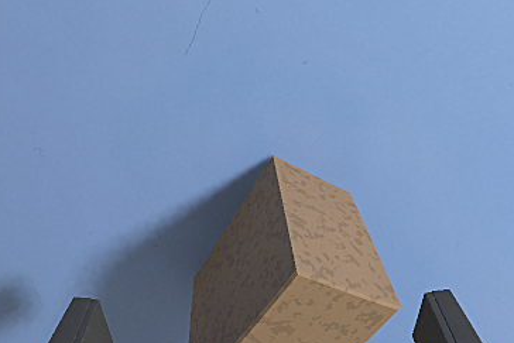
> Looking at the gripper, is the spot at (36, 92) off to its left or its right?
Left
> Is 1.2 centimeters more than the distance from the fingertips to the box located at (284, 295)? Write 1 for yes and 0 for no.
0
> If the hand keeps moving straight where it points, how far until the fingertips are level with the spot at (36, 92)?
1.6 inches
